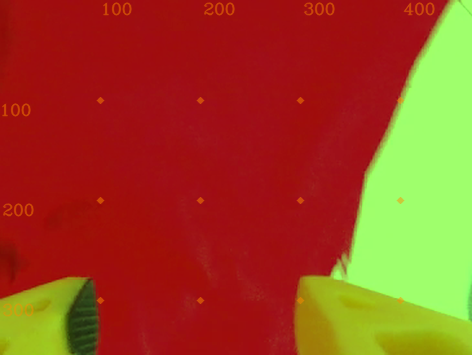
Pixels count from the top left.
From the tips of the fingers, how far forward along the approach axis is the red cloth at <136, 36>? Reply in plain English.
Along where the gripper points, the separation between its tips and the red cloth at <136, 36> is 0.093 metres.
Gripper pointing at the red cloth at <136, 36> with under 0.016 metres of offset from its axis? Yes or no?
no
